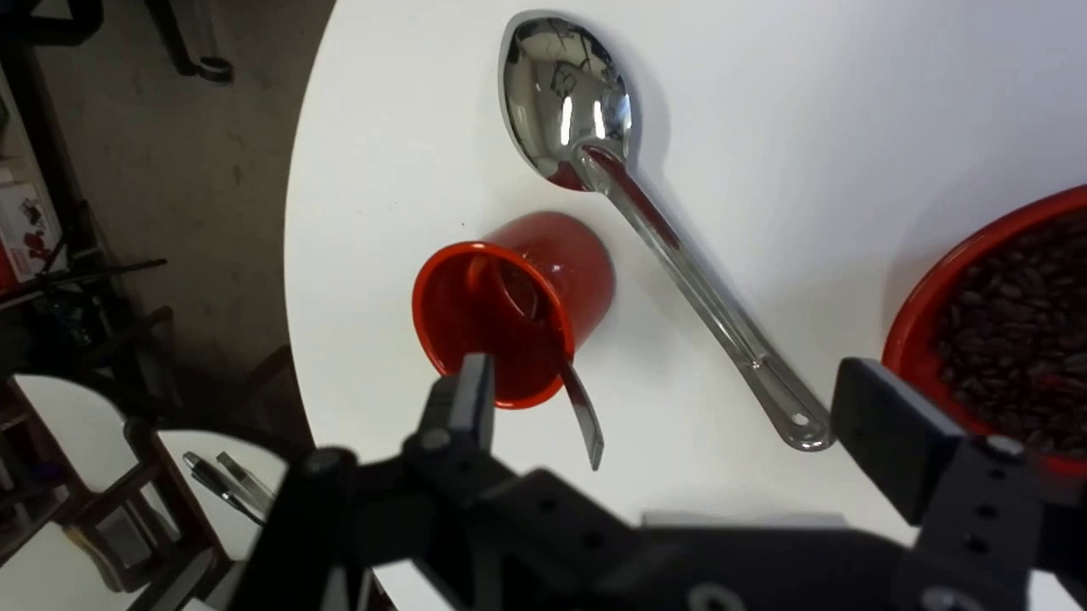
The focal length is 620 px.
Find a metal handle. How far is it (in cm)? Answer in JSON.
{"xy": [798, 414], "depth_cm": 33.7}
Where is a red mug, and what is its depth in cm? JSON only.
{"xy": [515, 289], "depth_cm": 38.4}
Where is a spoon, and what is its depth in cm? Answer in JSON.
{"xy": [560, 79], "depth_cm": 31.6}
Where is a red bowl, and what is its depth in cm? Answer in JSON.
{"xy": [911, 359], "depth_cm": 27.8}
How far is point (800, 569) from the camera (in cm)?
8.8
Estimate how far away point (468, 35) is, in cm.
34.0
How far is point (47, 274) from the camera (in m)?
1.67
